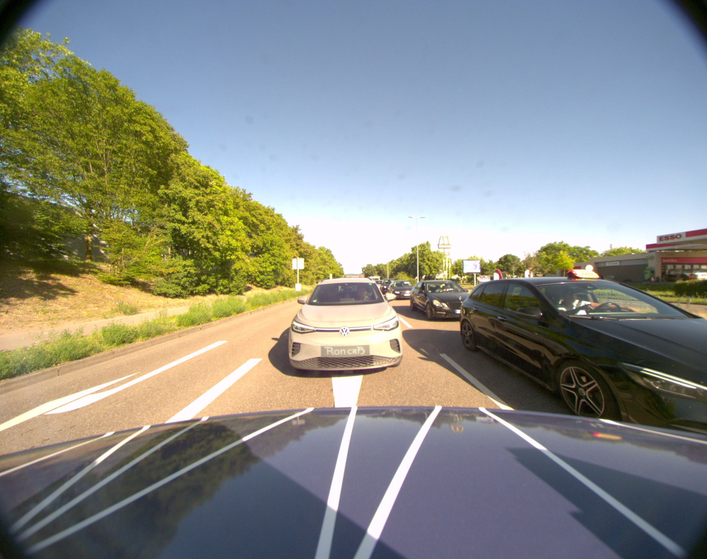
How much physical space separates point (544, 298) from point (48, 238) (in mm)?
17023

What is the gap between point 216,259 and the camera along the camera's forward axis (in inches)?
676

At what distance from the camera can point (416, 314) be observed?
11.6 m

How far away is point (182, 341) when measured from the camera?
7704 millimetres

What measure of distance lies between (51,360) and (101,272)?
13.1 meters

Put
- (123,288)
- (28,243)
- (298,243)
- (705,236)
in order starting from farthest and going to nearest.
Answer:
(298,243) > (705,236) > (123,288) > (28,243)

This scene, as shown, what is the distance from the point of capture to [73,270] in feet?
42.4

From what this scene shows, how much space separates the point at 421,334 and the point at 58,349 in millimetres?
9051

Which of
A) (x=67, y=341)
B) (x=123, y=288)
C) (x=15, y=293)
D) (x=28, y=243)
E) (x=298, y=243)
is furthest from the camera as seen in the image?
(x=298, y=243)

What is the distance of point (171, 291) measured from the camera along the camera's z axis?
47.5ft

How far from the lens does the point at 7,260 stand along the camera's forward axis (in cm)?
1087

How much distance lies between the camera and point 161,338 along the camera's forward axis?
708 centimetres

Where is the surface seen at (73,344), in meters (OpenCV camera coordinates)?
(-6.07, 1.35, 5.36)

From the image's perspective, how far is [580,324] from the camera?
396cm

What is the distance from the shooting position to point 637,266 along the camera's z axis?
121ft

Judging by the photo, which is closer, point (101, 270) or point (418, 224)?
point (101, 270)

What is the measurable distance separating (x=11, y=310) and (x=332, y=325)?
11.9m

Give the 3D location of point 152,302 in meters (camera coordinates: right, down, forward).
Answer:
(-10.66, 1.08, 13.08)

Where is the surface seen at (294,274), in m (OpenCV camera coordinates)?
(-9.64, -1.19, 39.84)

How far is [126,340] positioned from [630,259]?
5724cm

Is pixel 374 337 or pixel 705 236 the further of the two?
pixel 705 236

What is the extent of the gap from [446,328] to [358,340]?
552cm

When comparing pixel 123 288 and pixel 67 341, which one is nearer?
pixel 67 341
